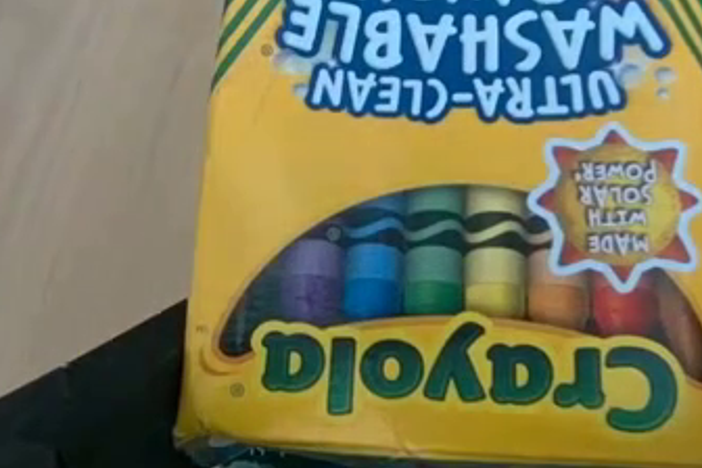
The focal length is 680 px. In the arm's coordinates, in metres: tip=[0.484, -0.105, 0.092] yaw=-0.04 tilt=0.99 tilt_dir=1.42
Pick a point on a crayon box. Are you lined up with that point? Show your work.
Crayon box: pixel (466, 126)
Going straight down, the gripper lands at: (446, 307)
Gap right in the picture ≈ -0.005 m (as if seen from straight overhead; perspective puts the point's pixel right of the landing spot)
Gap up in the picture ≈ 0.009 m
Picture right, in the arm's axes = (cos(yaw), sin(yaw)) = (cos(-0.04), sin(-0.04)) = (0.999, -0.040)
Picture up, in the arm's axes = (-sin(yaw), cos(yaw)) = (0.040, 0.999)
Move = gap right × picture right + gap up × picture up = -0.005 × (0.999, -0.040) + 0.009 × (0.040, 0.999) = (-0.005, 0.009) m
Goal = tip + move = (0.484, -0.105) + (-0.005, 0.009) = (0.479, -0.096) m
Length of the move = √((-0.005)² + 0.009²) = 0.010 m
Lined up (within 0.02 m)? 0.010 < 0.02, so yes
